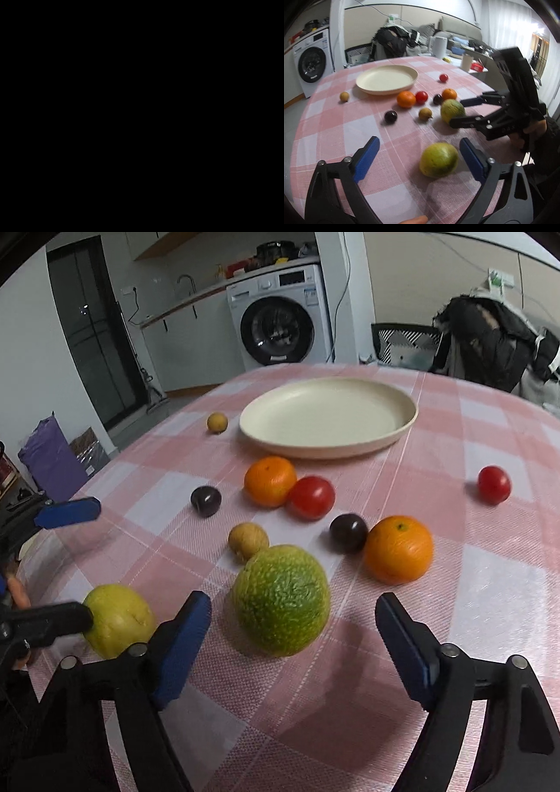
The front-to-back separation from point 359,104 back to the cream plate near 387,79 is 9.6 cm.
Taking depth into account, the cup near 466,62 and the cream plate near 387,79 are 62.5 cm apart.
The yellow-green citrus near 438,159 lies at roughly 10.7 cm from the camera.
The white kettle near 439,46 sits 85.6 cm from the camera.
The green citrus near 452,110 lies at roughly 18.1 cm from the camera.
